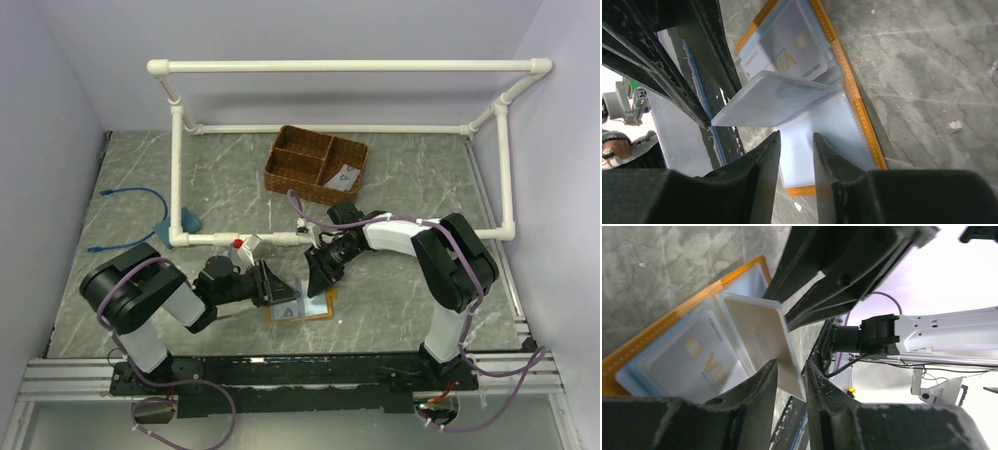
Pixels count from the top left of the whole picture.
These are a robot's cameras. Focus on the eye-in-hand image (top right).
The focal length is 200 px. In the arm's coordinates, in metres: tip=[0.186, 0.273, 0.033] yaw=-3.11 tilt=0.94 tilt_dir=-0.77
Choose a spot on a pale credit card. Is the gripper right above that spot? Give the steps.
Pale credit card: at (797, 56)
Where the gripper would land: (815, 129)
Offset right in the image ≈ -0.007 m
Offset up in the image ≈ 0.056 m
Image right, in the arm's axes = (cos(yaw), sin(yaw)) = (cos(-3.11), sin(-3.11)) = (-1.000, -0.032)
Image up, in the arm's axes = (-sin(yaw), cos(yaw)) = (0.032, -1.000)
Move = offset right × image right + offset up × image up = -0.007 × (-1.000, -0.032) + 0.056 × (0.032, -1.000) = (0.009, -0.056) m
Goal = tip + move = (0.186, 0.273) + (0.009, -0.056) = (0.195, 0.217) m
Distance to move = √(0.009² + (-0.056)²) = 0.057 m
Lined up (within 0.02 m)? 0.057 ≥ 0.02, so no
